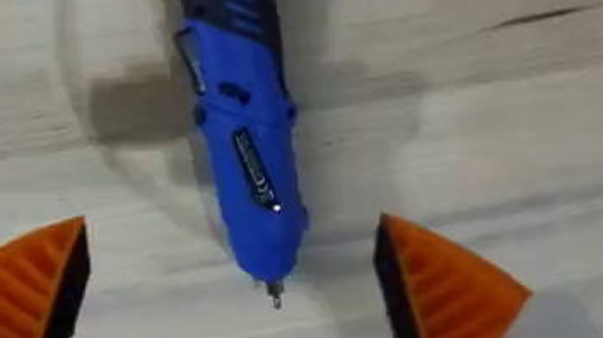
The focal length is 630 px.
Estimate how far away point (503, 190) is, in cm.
39.2
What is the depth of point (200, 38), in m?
0.312
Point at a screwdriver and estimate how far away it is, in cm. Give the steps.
Location: (234, 106)
Opposite edges: (195, 114), (289, 96)
Apparent span = √((289 - 195)² + (114 - 96)²) = 96 px
Actual span ≈ 5.0 cm
Depth = focal length × actual span / apparent span = 630 × 5.0 / 96 = 32.8 cm
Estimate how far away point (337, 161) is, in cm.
37.7
